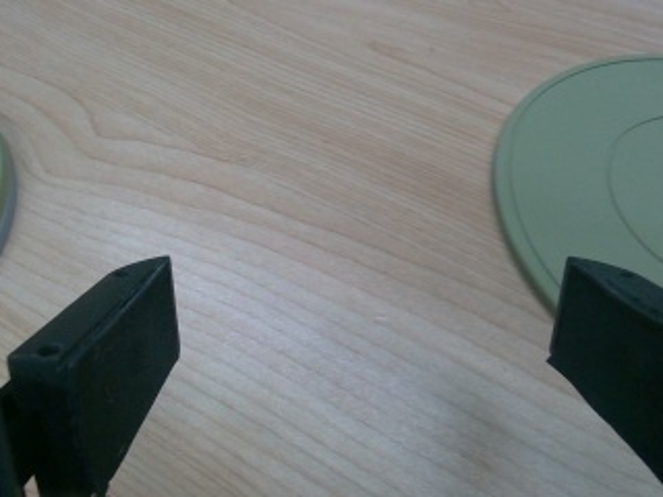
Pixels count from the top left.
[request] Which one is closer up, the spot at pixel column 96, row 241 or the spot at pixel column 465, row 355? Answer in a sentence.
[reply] Depth-wise, of the spot at pixel column 96, row 241 and the spot at pixel column 465, row 355, the nearer is the spot at pixel column 465, row 355.
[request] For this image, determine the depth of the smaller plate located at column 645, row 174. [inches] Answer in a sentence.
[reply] In camera coordinates, the smaller plate located at column 645, row 174 has a depth of 6.4 in.
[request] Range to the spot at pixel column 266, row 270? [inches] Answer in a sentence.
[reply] In this image, the depth of the spot at pixel column 266, row 270 is roughly 6.0 in.
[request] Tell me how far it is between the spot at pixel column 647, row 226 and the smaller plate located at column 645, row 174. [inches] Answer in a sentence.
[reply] The distance of the spot at pixel column 647, row 226 from the smaller plate located at column 645, row 174 is about 0.9 in.
